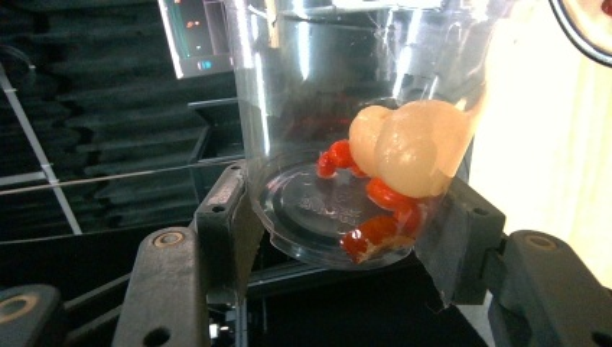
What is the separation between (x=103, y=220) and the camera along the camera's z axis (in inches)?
86.45

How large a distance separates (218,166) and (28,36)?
4.631 ft

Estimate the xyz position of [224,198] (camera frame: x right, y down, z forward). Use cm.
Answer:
(-2.1, 0.6, 8.2)

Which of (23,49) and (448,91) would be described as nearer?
(448,91)

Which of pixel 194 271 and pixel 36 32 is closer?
pixel 194 271

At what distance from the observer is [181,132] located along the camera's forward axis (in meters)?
1.951

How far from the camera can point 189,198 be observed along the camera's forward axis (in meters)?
2.150

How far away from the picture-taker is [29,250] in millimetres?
1605

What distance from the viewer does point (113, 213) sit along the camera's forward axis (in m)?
2.178

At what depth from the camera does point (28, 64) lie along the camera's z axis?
175.5 centimetres

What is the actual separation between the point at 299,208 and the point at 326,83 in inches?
1.26

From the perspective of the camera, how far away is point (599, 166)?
9.55 inches

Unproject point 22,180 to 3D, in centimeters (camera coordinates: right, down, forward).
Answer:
(-186.8, 4.0, 204.7)

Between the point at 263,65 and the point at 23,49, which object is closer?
the point at 263,65

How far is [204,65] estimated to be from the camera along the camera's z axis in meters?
1.548

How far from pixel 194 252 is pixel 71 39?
2.211 m

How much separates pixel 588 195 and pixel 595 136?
0.050 metres
